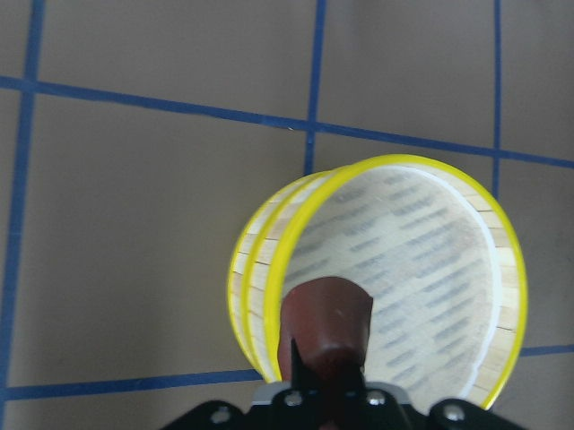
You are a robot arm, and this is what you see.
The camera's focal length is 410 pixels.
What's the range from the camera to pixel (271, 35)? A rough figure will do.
Close to 16 in.
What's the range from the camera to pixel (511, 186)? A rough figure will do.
Close to 20 in.
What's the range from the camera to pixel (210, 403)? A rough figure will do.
Close to 4 in.
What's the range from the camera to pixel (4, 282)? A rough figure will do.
Close to 12 in.
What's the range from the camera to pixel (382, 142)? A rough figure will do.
Close to 17 in.
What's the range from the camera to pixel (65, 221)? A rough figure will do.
Close to 13 in.
